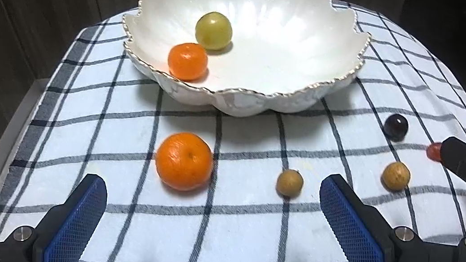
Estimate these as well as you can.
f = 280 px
Input: Tell me how wide the small orange at pixel (x=185, y=162) is.
Output: About 44 mm across.
Input: Tell me if the yellow-green fruit at pixel (x=215, y=30) would slide into a 32 mm opening without touching the sides.
Output: No
Input: For the log: distance between the yellow-green fruit at pixel (x=215, y=30) and the white scalloped bowl at pixel (x=294, y=51)?
Output: Straight line: 113 mm.
Input: I want to know how far the small orange at pixel (x=185, y=162) is from the camera.
Output: Its depth is about 199 mm.
Input: Let me know the depth of the yellow-green fruit at pixel (x=215, y=30).
Output: The yellow-green fruit at pixel (x=215, y=30) sits about 323 mm away.
Input: The dark cherry at pixel (x=396, y=123) or the white scalloped bowl at pixel (x=294, y=51), farther from camera?
Output: The white scalloped bowl sits farther back.
